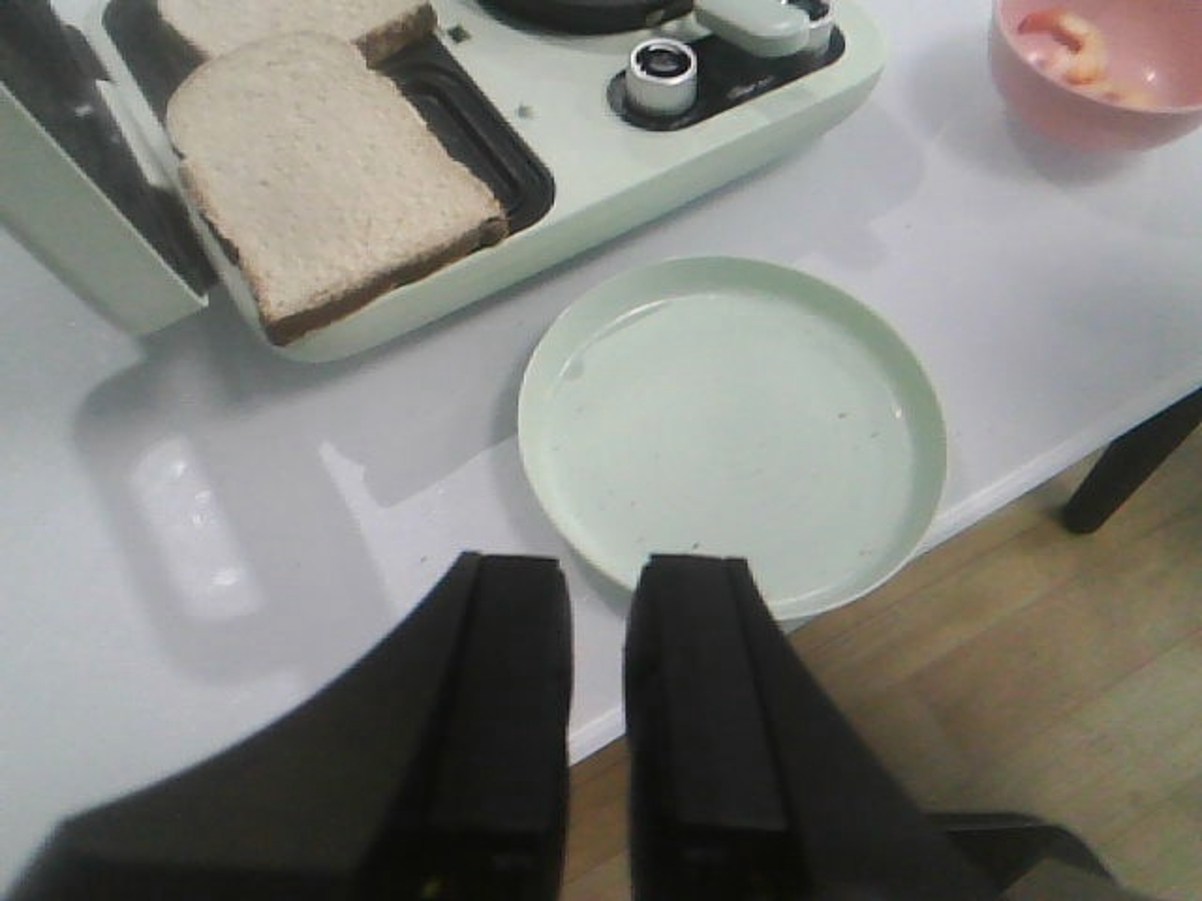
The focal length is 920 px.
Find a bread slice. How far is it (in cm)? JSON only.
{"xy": [323, 179], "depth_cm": 39.0}
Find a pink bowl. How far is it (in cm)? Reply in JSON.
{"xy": [1154, 36], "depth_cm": 52.4}
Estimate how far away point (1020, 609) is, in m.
1.212
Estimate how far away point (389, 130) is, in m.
0.401
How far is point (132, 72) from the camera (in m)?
0.457
